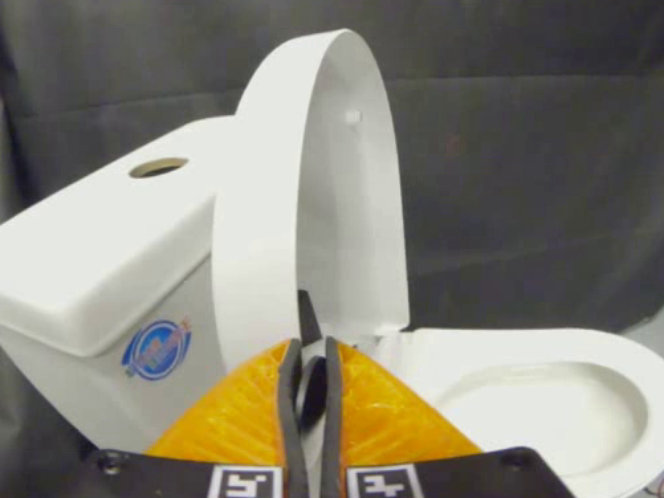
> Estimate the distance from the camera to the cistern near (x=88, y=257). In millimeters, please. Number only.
184
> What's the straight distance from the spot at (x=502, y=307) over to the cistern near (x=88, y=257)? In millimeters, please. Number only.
813
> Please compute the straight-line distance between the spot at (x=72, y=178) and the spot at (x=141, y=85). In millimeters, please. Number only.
191
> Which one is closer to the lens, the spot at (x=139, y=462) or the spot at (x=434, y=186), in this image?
spot at (x=139, y=462)
